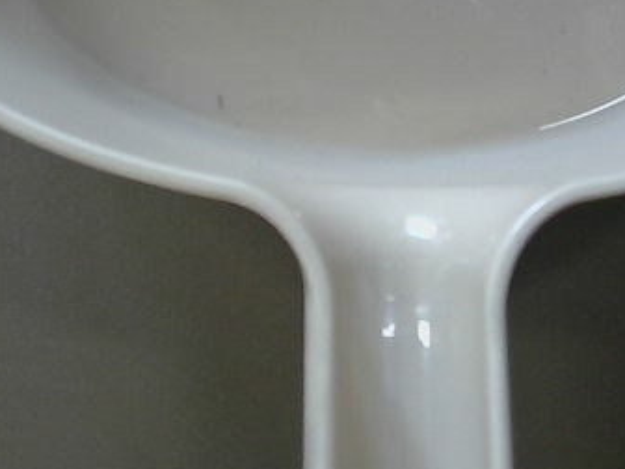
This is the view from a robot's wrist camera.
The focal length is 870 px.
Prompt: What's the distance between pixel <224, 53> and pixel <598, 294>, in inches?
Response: Roughly 4.2 in in a straight line.

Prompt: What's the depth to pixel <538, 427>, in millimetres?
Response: Looks like 214 mm.

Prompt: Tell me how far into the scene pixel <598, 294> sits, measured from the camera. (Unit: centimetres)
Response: Roughly 21.0 cm.

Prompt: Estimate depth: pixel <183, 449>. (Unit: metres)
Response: Around 0.219 m.

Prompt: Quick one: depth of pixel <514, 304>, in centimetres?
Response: 21.1 cm.

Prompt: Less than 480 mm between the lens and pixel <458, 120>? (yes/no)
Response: yes

